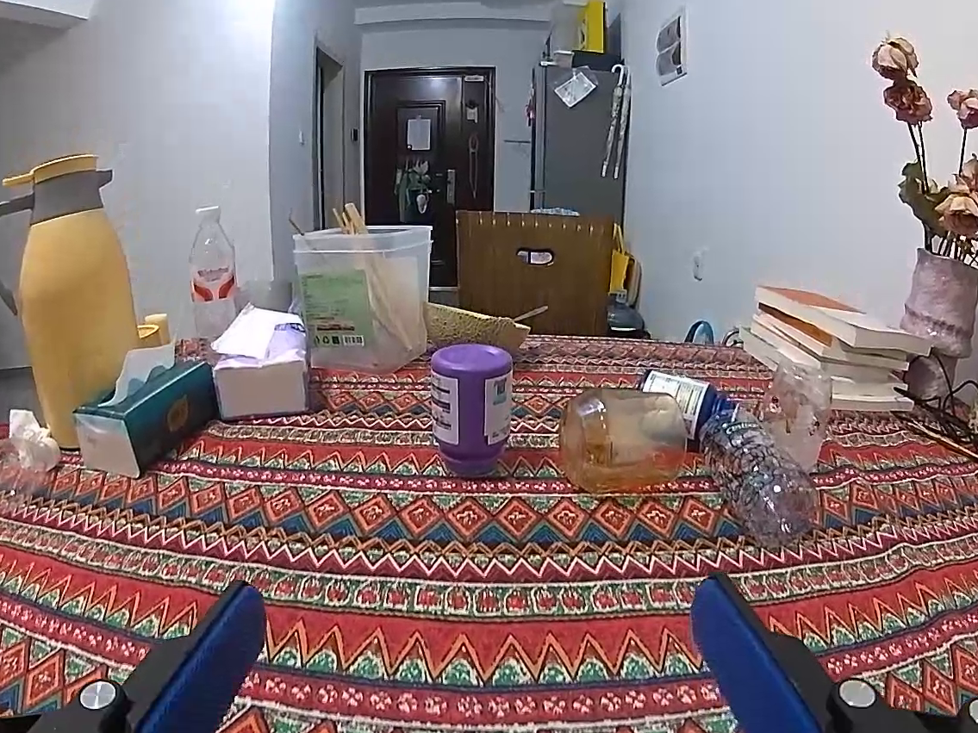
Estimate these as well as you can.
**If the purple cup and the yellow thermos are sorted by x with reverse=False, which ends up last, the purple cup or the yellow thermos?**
the purple cup

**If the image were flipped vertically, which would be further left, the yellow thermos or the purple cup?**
the yellow thermos

